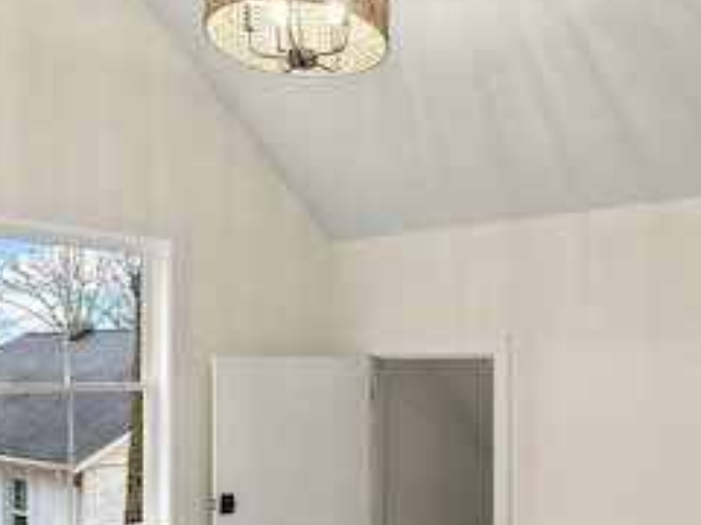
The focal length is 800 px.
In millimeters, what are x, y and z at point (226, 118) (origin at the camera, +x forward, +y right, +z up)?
(4599, -611, 738)

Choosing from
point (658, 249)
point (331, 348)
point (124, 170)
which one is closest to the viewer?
point (658, 249)

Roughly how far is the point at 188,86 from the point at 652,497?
3.12 meters

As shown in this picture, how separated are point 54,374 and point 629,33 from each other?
9.73ft

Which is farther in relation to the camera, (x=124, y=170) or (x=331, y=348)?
(x=331, y=348)

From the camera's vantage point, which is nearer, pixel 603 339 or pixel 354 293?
pixel 603 339

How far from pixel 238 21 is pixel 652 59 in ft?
5.27

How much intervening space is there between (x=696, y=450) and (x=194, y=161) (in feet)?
9.52

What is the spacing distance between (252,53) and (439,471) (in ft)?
12.4

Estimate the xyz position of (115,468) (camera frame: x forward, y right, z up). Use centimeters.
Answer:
(413, -113, -105)

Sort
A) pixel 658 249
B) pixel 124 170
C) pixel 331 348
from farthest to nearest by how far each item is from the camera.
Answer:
pixel 331 348 > pixel 124 170 > pixel 658 249

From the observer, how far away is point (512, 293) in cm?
409

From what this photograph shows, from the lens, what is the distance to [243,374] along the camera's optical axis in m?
4.34

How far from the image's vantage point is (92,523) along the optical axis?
158 inches

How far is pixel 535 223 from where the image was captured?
403 centimetres

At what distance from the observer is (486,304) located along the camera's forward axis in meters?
4.20

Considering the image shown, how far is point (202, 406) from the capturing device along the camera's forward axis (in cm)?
432

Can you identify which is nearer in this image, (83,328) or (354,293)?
(83,328)

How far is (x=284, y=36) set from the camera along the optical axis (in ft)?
8.19

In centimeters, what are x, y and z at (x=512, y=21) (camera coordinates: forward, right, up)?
(329, 68, 95)

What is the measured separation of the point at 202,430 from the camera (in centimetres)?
432

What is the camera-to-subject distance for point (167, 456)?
4.18 metres

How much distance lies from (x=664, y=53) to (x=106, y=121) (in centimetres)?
260
